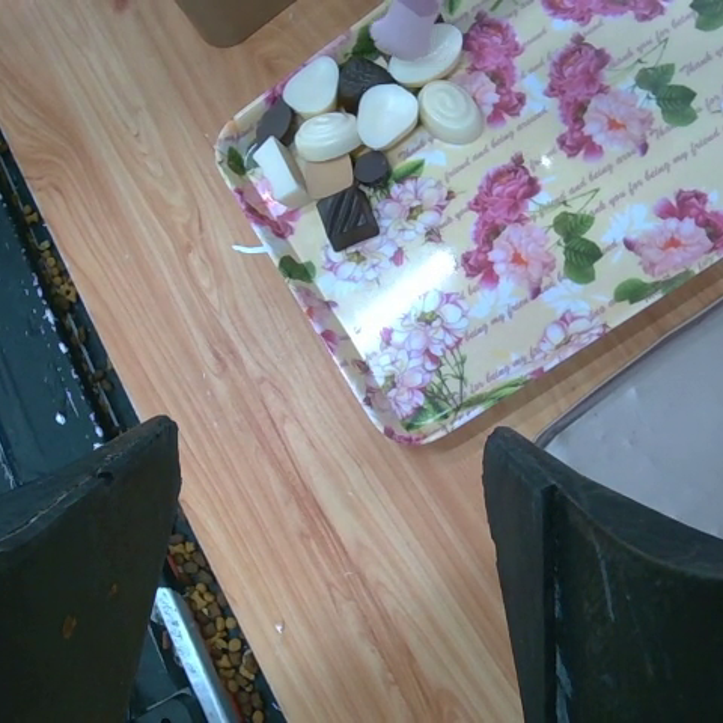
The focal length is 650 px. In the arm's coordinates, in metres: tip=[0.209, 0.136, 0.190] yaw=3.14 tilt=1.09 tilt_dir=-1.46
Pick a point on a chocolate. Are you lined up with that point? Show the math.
Chocolate: at (350, 222)
Where the gripper would land if it went straight down: (427, 462)
Gap right in the image ≈ -0.034 m
Gap up in the image ≈ 0.122 m
Image right, in the arm's axes = (cos(yaw), sin(yaw)) = (cos(3.14), sin(3.14)) = (-1.000, 0.002)
Image up, in the arm's axes = (-sin(yaw), cos(yaw)) = (-0.002, -1.000)
Move = gap right × image right + gap up × image up = -0.034 × (-1.000, 0.002) + 0.122 × (-0.002, -1.000) = (0.034, -0.122) m
New position = tip + move = (0.209, 0.136) + (0.034, -0.122) = (0.243, 0.014) m
Distance to move = √(0.034² + (-0.122)²) = 0.127 m
Lined up (within 0.02 m)? 0.127 ≥ 0.02, so no
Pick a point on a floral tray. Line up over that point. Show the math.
Floral tray: at (683, 113)
Where the gripper would land if it went straight down: (427, 462)
Gap right in the image ≈ 0.130 m
Gap up in the image ≈ 0.162 m
Image right, in the arm's axes = (cos(yaw), sin(yaw)) = (cos(3.14), sin(3.14)) = (-1.000, 0.002)
Image up, in the arm's axes = (-sin(yaw), cos(yaw)) = (-0.002, -1.000)
Move = gap right × image right + gap up × image up = 0.130 × (-1.000, 0.002) + 0.162 × (-0.002, -1.000) = (-0.130, -0.162) m
New position = tip + move = (0.209, 0.136) + (-0.130, -0.162) = (0.079, -0.026) m
Distance to move = √((-0.130)² + (-0.162)²) = 0.208 m
Already lined up (within 0.02 m)? 0.208 ≥ 0.02, so no
